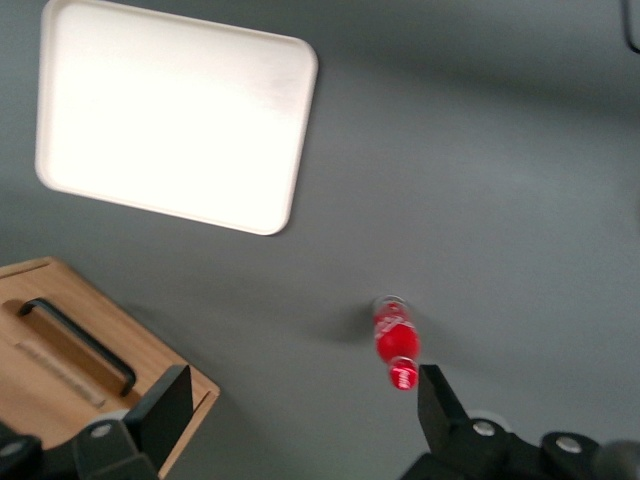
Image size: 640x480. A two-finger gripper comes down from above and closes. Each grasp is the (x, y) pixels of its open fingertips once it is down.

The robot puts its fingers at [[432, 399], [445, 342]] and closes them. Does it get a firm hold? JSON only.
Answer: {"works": false, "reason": "misses"}

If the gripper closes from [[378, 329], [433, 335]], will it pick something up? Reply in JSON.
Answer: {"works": false, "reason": "misses"}

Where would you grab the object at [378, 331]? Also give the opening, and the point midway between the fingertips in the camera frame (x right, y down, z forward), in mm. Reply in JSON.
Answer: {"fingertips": [[372, 358], [426, 368]], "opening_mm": 60, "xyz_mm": [81, 134, 419]}

